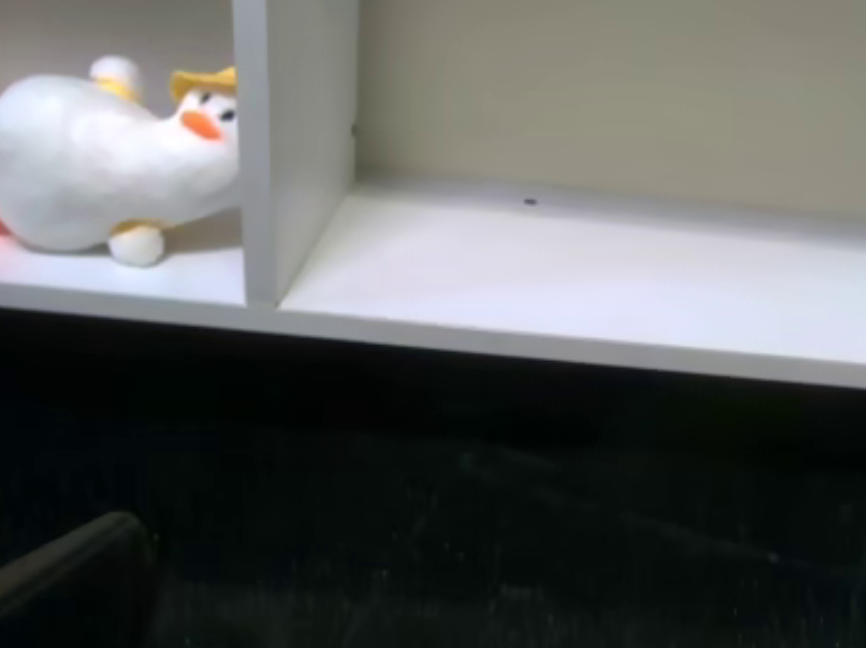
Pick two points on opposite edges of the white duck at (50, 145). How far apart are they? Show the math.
Physical size ≈ 7.1 cm
Edges: (40, 247), (57, 78)
Size in the image = √((57 − 40)² + (247 − 78)²) = 170 px
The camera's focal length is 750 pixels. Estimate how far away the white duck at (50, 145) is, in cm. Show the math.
Distance from the camera = focal length × physical size ÷ size in the image = 750 × 7.1 ÷ 170 = 31.3 cm
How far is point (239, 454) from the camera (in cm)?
36.9
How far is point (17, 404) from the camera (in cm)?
38.7
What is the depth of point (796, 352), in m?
0.314
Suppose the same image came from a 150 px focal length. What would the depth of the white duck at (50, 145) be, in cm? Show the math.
Distance from the camera = focal length × physical size ÷ size in the image = 150 × 7.1 ÷ 170 = 6.3 cm
